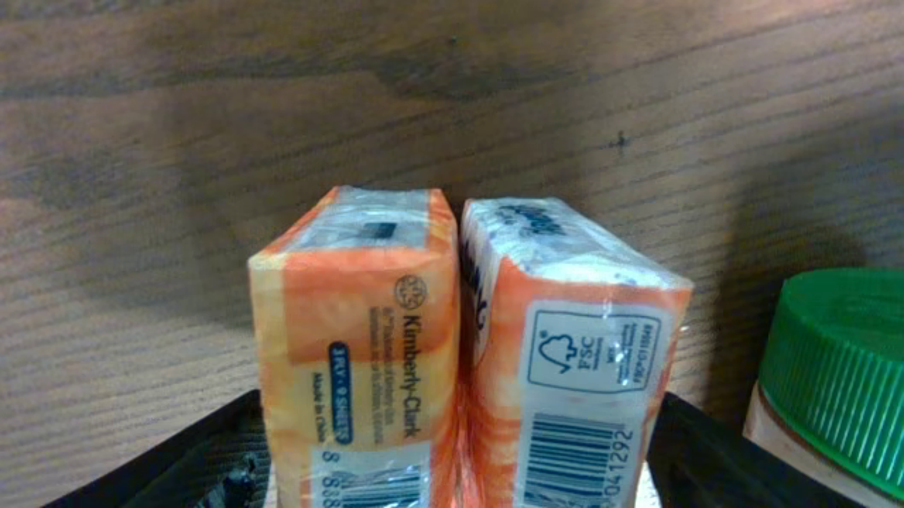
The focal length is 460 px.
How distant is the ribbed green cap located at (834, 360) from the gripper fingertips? Close to 0.073 meters.
